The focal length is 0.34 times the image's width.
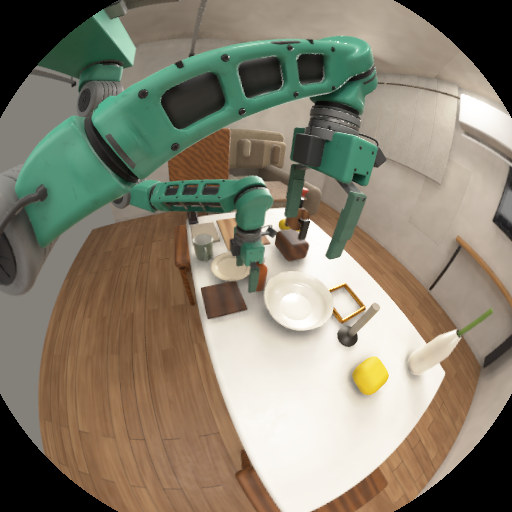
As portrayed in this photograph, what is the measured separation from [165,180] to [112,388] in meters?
2.573

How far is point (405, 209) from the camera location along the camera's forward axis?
1787mm

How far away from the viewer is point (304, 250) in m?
0.654

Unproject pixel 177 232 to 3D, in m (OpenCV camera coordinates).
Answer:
(-0.594, -0.178, 1.228)

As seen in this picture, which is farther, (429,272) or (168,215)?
(168,215)

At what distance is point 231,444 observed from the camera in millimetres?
562

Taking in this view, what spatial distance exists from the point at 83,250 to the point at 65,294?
83.0 centimetres

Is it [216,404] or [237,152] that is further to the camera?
[237,152]

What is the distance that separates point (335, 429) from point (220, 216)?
1002 mm

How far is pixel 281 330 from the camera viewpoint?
0.451m

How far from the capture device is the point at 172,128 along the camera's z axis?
7.9 centimetres

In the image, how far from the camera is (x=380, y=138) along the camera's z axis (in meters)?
1.725

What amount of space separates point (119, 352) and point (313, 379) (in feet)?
4.337

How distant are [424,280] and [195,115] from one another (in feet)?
9.492

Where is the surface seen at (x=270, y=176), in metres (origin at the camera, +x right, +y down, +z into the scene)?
(0.201, -1.104, 2.257)

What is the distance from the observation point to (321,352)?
0.400 m

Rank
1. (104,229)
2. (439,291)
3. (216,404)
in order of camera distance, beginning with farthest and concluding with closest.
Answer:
1. (104,229)
2. (439,291)
3. (216,404)

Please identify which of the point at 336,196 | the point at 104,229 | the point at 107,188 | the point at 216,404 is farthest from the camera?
the point at 336,196

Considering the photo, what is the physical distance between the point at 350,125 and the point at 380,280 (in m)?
2.125

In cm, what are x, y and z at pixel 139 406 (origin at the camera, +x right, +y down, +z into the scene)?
(-72.7, 94.0, 62.5)

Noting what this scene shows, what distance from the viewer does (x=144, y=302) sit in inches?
49.23

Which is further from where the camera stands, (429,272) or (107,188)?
(429,272)

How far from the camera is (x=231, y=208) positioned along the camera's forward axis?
1.287 ft
